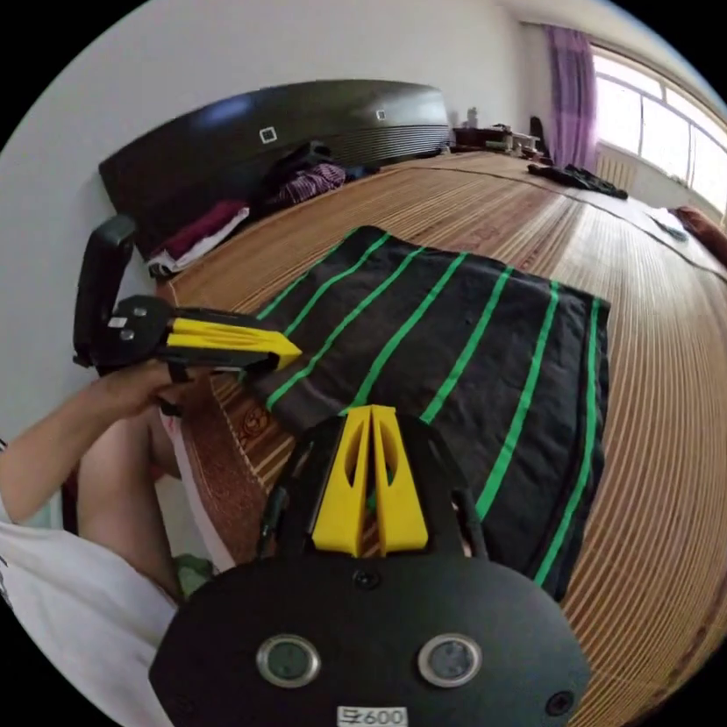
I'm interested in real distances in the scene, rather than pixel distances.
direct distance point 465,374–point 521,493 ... 11 cm
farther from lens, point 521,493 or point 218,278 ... point 218,278
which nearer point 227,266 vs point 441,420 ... point 441,420
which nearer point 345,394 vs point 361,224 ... point 345,394
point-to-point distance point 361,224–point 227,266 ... 32 cm
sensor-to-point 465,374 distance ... 20 cm
